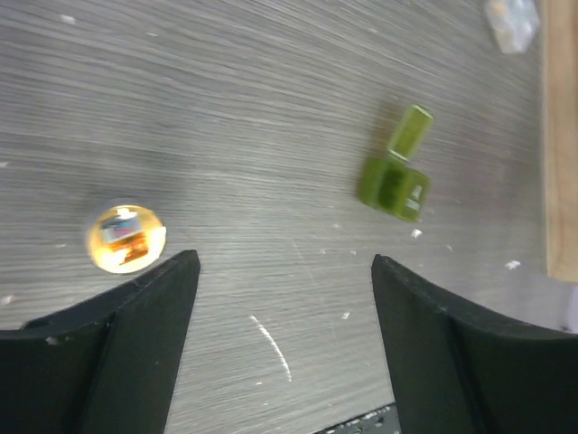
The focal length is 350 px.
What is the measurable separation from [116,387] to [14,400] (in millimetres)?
26

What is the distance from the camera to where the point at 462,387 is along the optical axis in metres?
0.072

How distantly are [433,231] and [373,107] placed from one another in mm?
152

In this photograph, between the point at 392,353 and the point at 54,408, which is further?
the point at 392,353

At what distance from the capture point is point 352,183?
11.00 inches

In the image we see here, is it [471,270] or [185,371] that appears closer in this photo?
[185,371]

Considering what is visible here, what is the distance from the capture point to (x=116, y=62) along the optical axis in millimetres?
173

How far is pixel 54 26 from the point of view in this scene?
0.157 m

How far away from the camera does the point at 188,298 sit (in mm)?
134

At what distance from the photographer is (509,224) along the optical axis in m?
0.449

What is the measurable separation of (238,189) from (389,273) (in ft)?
0.421

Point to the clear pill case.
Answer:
[511,20]

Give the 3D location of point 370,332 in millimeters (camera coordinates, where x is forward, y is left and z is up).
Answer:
(335, -77, -108)

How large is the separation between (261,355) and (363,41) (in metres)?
0.244

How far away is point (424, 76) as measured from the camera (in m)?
0.299

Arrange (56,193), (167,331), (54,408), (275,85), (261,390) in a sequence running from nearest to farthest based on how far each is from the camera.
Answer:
(54,408)
(167,331)
(56,193)
(275,85)
(261,390)

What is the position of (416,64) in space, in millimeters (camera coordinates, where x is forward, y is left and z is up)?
(291, -106, 127)

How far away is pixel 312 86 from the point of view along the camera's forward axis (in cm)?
23.9
